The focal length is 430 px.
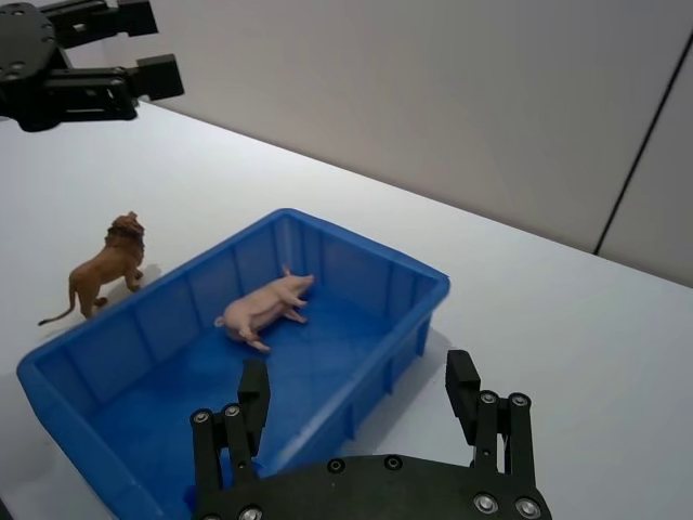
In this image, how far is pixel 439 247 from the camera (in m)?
0.472

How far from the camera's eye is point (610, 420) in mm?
304

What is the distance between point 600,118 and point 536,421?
289 mm

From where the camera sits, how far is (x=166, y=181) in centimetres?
59.6

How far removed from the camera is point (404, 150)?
0.551 m

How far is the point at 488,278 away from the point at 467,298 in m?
0.040

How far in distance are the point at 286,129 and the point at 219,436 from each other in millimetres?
575

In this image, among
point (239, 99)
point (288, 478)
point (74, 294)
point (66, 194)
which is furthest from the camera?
point (239, 99)

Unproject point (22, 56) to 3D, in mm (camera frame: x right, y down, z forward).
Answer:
(-151, -95, 198)

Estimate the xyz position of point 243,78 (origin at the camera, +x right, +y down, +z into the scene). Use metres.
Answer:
(-0.157, -0.282, 0.657)

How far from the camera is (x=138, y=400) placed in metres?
0.316

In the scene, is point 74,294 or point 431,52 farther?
point 431,52

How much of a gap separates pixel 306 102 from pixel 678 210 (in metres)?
0.459

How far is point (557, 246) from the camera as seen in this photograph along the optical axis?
1.540 feet

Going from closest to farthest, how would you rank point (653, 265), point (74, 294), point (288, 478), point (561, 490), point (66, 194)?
point (288, 478)
point (561, 490)
point (74, 294)
point (653, 265)
point (66, 194)

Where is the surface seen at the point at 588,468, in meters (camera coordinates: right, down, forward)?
(0.160, 0.137, 0.277)

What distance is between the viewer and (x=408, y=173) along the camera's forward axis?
56.4 cm

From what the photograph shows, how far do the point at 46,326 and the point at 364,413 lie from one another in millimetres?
298

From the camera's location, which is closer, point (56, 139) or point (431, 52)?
point (431, 52)

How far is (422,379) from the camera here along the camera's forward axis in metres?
0.333

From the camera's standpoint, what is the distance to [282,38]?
578 millimetres

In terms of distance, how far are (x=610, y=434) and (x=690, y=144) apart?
263 mm

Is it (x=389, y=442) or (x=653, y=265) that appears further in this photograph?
(x=653, y=265)
